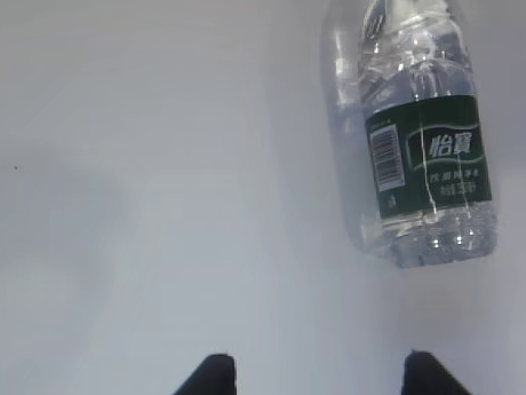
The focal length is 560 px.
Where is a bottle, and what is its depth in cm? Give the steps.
Location: (416, 80)
Opposite edges: (367, 129), (479, 125)
Size in pixels = sqrt((479 - 367)^2 + (129 - 125)^2) = 112 px
Real size ≈ 5.6 cm
Distance = focal length * real size / size in pixels = 560 * 5.6 / 112 = 28.0 cm
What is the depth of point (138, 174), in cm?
32.7
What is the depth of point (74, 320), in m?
0.33
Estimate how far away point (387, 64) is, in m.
0.29
